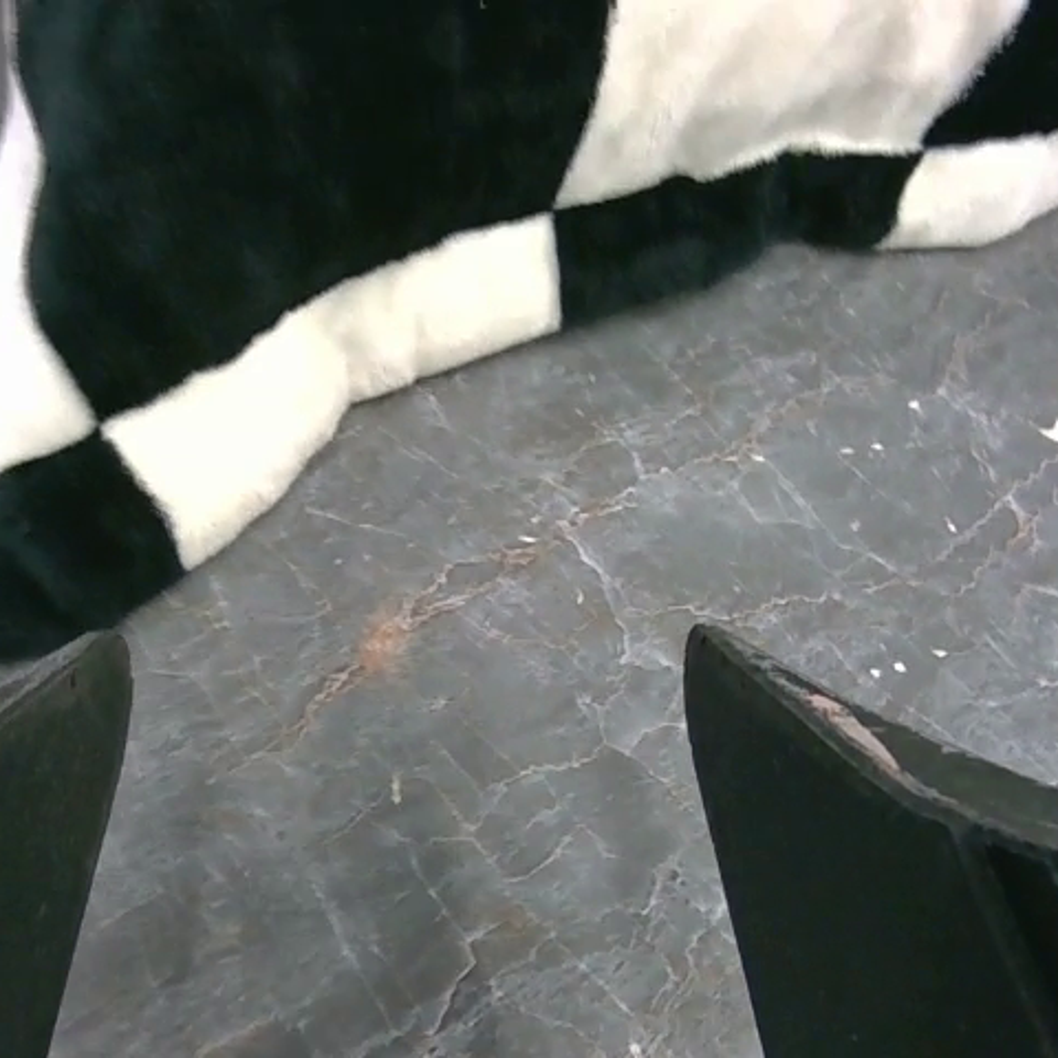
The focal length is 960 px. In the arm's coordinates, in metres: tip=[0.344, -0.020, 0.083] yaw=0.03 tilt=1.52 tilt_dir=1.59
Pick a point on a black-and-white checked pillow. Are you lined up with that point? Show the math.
Black-and-white checked pillow: pixel (197, 265)
Spot straight below the gripper: (385, 821)
Error right in the image ~ -0.045 m
Error up in the image ~ 0.096 m
Image right, in the arm's axes = (cos(yaw), sin(yaw)) = (cos(0.03), sin(0.03)) = (1.000, 0.030)
Image up, in the arm's axes = (-sin(yaw), cos(yaw)) = (-0.030, 1.000)
Move = error right * image right + error up * image up = -0.045 * (1.000, 0.030) + 0.096 * (-0.030, 1.000) = (-0.048, 0.095) m
Goal = tip + move = (0.344, -0.020) + (-0.048, 0.095) = (0.296, 0.075) m
Length of the move = sqrt((-0.048)**2 + 0.095**2) = 0.106 m
Lined up (within 0.02 m)? 0.106 >= 0.02, so no
